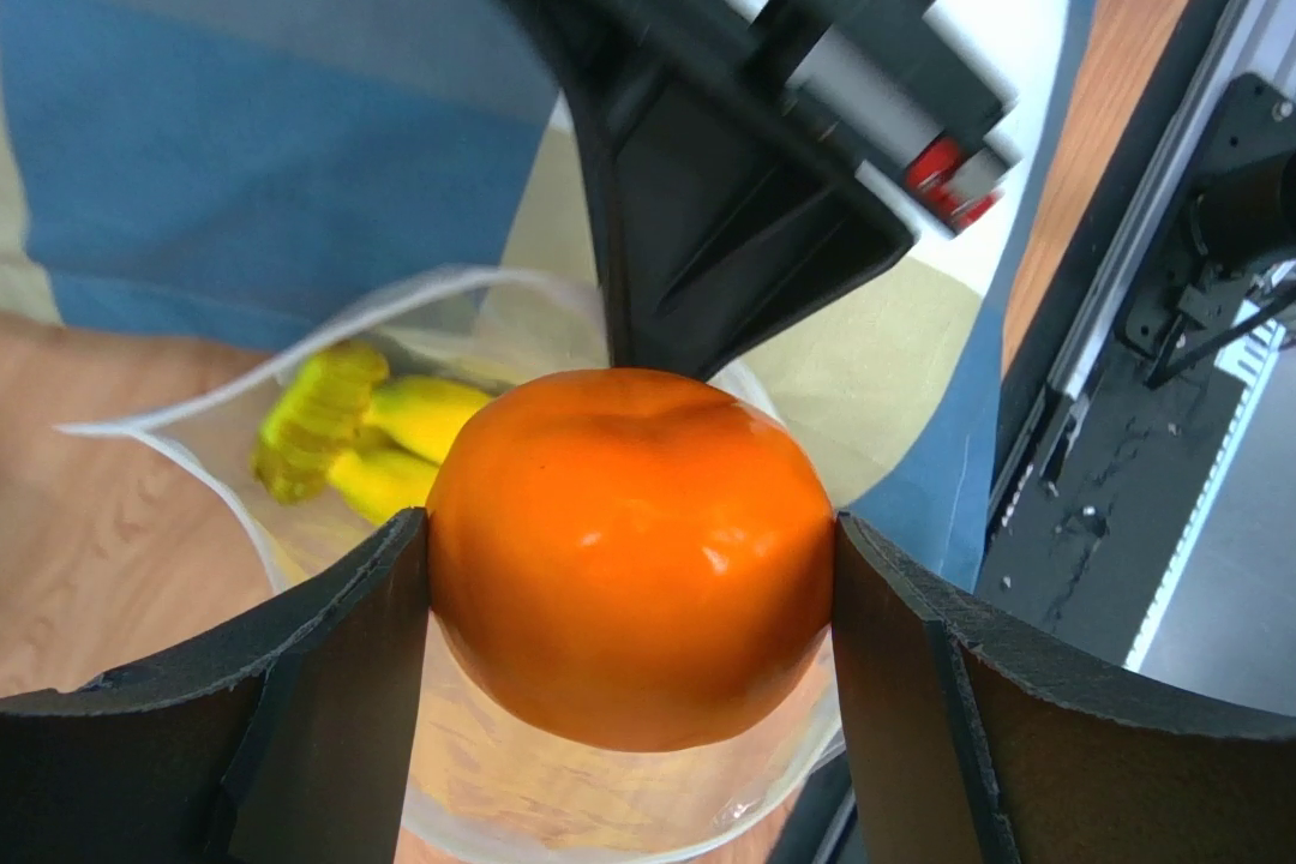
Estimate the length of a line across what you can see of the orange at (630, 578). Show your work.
Actual span ≈ 6.8 cm
Opposite edges: (630, 369), (630, 750)
Span in the image = 750 - 369 = 381 px
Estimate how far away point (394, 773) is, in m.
0.116
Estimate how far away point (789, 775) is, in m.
0.434
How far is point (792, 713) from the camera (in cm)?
43.3
